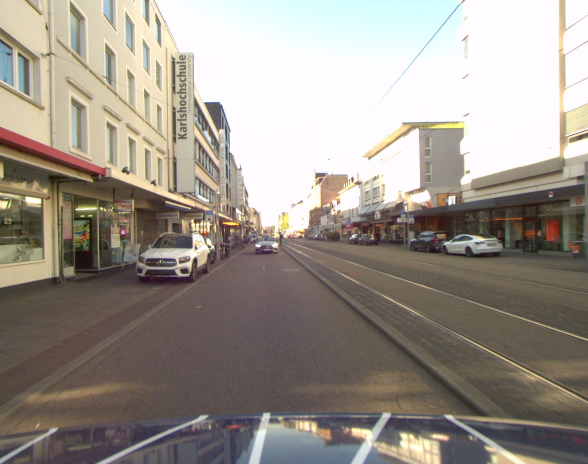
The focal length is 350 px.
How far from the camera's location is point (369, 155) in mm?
61284

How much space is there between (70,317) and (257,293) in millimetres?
4662

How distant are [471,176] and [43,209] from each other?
30.2m

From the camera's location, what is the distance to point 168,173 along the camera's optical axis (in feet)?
76.6

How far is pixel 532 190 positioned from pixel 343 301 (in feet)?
69.7

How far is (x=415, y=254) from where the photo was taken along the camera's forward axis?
27.0 meters

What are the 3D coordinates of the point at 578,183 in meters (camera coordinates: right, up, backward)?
(15.20, 2.60, -20.51)

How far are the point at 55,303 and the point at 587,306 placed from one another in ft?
38.8

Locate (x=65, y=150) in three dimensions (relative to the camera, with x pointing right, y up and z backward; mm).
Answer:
(-7551, 2660, -11109)

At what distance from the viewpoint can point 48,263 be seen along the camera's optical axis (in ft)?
33.3

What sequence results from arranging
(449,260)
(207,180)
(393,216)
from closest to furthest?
(449,260), (207,180), (393,216)

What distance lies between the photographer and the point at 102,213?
13.7 m

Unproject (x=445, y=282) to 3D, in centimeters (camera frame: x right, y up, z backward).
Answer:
(452, -153, -1116)

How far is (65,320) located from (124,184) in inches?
235

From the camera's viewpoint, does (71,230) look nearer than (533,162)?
Yes

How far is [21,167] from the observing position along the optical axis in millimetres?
7169

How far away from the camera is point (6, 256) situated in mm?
8925

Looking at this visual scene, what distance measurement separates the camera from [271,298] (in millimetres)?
9274

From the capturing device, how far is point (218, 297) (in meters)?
9.53

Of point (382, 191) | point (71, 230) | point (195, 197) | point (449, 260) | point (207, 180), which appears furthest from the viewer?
point (382, 191)

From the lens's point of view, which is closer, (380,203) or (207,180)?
(207,180)

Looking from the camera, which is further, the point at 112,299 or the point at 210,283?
the point at 210,283

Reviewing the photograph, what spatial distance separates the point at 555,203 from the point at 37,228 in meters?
25.7
